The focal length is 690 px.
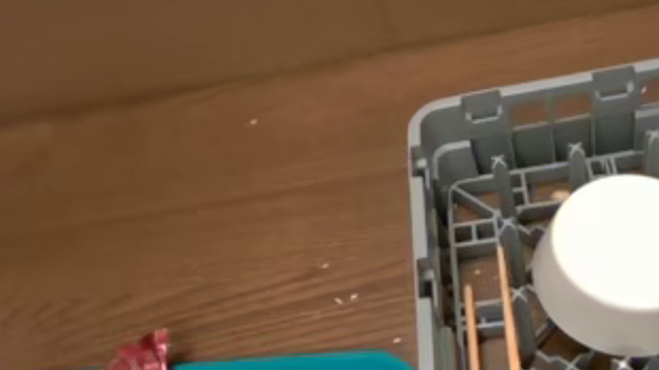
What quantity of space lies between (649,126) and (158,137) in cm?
49.0

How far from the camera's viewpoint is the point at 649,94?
1.607 feet

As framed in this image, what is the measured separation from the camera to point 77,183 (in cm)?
75.3

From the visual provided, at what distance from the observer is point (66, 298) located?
0.655 meters

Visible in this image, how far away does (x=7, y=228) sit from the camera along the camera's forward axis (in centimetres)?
74.3

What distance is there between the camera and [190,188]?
69.3 centimetres

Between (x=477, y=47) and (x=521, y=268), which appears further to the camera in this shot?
(x=477, y=47)

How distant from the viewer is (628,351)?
39.5cm

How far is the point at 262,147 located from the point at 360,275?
19.3 cm

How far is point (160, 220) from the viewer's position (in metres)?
0.679

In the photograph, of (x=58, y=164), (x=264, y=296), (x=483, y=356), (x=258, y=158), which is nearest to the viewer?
(x=483, y=356)

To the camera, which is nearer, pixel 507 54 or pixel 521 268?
pixel 521 268

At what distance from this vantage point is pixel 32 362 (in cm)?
62.1

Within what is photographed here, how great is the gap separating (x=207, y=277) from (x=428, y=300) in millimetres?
261

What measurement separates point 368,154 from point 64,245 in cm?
31.3

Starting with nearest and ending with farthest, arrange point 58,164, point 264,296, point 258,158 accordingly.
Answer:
1. point 264,296
2. point 258,158
3. point 58,164

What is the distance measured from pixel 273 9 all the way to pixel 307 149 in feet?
0.468

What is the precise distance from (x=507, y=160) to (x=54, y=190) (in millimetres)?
481

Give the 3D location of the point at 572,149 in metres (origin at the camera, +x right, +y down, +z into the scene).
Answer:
(0.181, -0.026, 0.499)

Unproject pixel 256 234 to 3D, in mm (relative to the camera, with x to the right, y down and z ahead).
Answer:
(-64, 46, 628)

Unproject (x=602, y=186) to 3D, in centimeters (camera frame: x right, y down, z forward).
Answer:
(17.3, 0.0, 42.3)

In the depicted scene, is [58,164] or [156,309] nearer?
[156,309]

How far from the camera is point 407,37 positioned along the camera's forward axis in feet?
2.313
